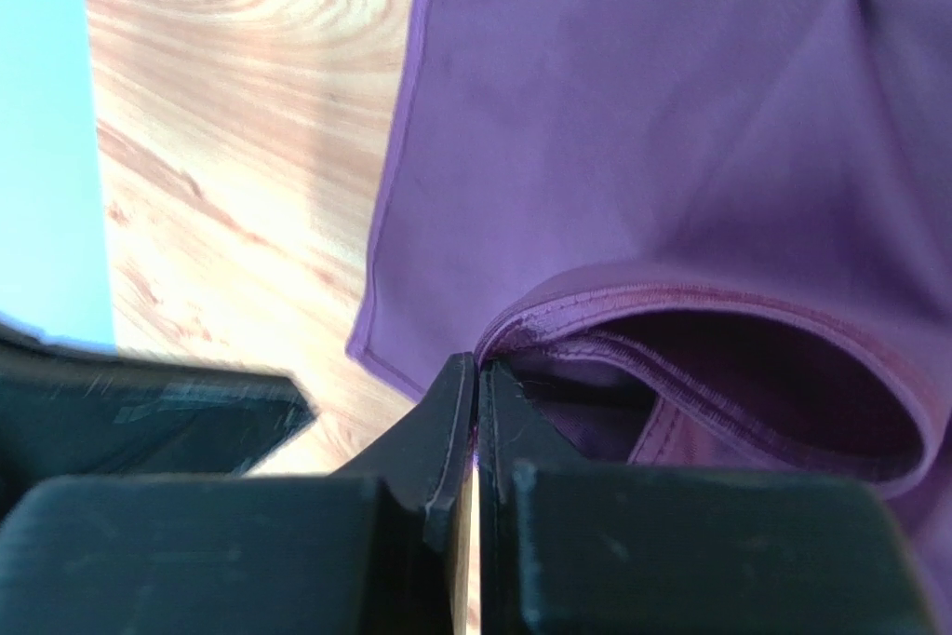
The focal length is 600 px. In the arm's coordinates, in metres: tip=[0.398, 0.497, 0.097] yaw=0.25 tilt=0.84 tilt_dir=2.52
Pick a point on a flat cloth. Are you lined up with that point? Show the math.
Flat cloth: at (672, 132)
Going straight down, the gripper lands at: (598, 300)
Error right in the picture ≈ 0.022 m
Error up in the picture ≈ 0.055 m
Picture right, in the arm's axes = (cos(yaw), sin(yaw)) = (cos(0.25), sin(0.25)) = (0.969, 0.247)
Picture up, in the arm's axes = (-sin(yaw), cos(yaw)) = (-0.247, 0.969)
Move = error right * picture right + error up * picture up = 0.022 * (0.969, 0.247) + 0.055 * (-0.247, 0.969) = (0.008, 0.059) m
Goal = tip + move = (0.398, 0.497) + (0.008, 0.059) = (0.406, 0.556) m
Distance to move = sqrt(0.008^2 + 0.059^2) = 0.060 m
Lined up (within 0.02 m)? 0.060 >= 0.02, so no
